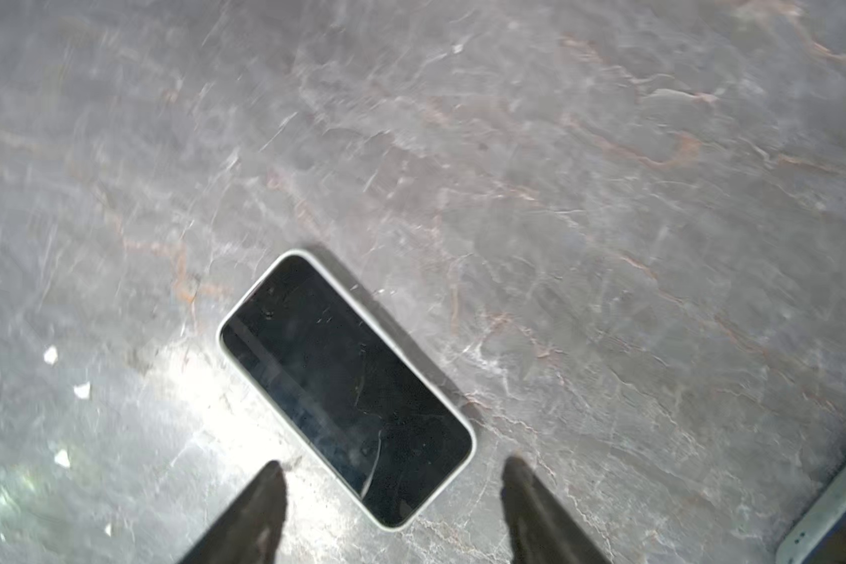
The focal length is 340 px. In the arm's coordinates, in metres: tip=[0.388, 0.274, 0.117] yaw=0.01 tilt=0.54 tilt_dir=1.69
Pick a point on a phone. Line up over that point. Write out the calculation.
Phone: at (303, 341)
Spot straight below the gripper: (398, 396)
Offset right in the picture ≈ -0.055 m
Offset up in the picture ≈ 0.029 m
Picture right, in the arm's axes = (cos(yaw), sin(yaw)) = (cos(0.01), sin(0.01)) = (1.000, 0.010)
Picture up, in the arm's axes = (-sin(yaw), cos(yaw)) = (-0.010, 1.000)
Move = offset right × picture right + offset up × picture up = -0.055 × (1.000, 0.010) + 0.029 × (-0.010, 1.000) = (-0.055, 0.028) m
New position = tip + move = (0.388, 0.274) + (-0.055, 0.028) = (0.333, 0.302) m
Length of the move = √((-0.055)² + 0.028²) = 0.062 m
Lined up before moving (within 0.02 m)? 0.062 ≥ 0.02, so no
